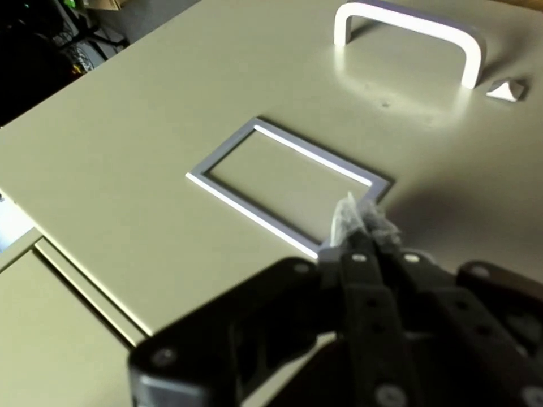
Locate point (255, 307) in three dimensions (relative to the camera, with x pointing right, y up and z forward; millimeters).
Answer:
(-4, -26, 102)

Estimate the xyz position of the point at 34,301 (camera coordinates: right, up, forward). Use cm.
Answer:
(-16.9, -7.0, 30.0)

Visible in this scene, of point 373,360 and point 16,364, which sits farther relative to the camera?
point 16,364

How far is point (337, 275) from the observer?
5.00 inches

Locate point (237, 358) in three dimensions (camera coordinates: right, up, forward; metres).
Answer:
(-0.007, -0.033, 0.089)

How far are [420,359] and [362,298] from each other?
19 mm

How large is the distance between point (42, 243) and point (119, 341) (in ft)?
0.377

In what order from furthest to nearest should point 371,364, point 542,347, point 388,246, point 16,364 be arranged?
point 16,364 > point 388,246 > point 542,347 > point 371,364

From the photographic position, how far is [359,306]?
0.314 ft

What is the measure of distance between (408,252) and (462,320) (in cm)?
4.7

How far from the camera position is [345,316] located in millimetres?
95

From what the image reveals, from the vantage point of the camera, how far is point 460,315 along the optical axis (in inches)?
3.67

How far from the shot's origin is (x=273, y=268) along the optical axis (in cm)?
12.2

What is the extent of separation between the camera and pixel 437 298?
10.0cm

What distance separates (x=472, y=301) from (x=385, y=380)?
4.1 cm

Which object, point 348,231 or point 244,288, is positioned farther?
point 348,231

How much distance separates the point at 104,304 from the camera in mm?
288

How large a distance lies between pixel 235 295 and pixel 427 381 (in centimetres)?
4.9

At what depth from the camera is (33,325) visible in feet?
0.950

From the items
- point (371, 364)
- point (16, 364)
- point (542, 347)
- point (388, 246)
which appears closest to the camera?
point (371, 364)

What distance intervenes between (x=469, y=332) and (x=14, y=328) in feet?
1.002

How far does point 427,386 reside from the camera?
77mm

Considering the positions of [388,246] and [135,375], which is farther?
[388,246]
